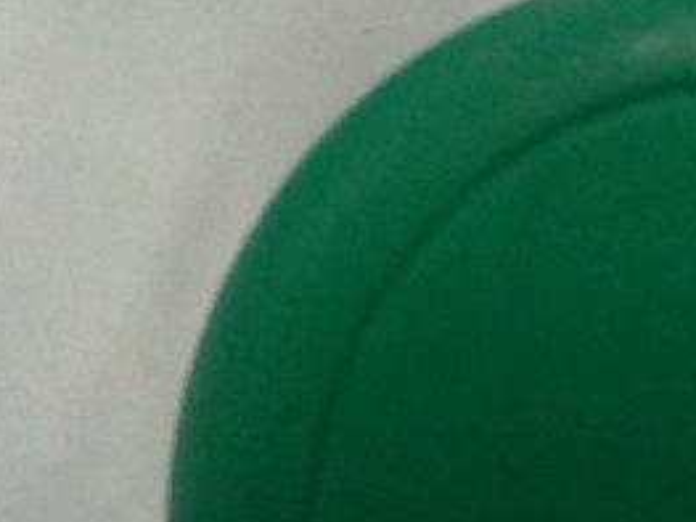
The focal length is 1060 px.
[request] Of the two, the point at 374,56 and the point at 599,104, which is closest to the camera? Tell me briefly.
[reply] The point at 599,104 sits closer.
[request] Distance of the point at 416,231 from the lens? (Unit: millimetres) Tell me briefly.
[reply] Estimated at 63 millimetres.
[request] Tell me the distance from the viewpoint to the point at 202,377. (Unit: millimetres) Tell me briefly.
[reply] 69 millimetres, roughly.
[request] What's the camera depth reading for the point at 496,385? (Unit: millimetres) Tell me briefly.
[reply] That's 63 millimetres.
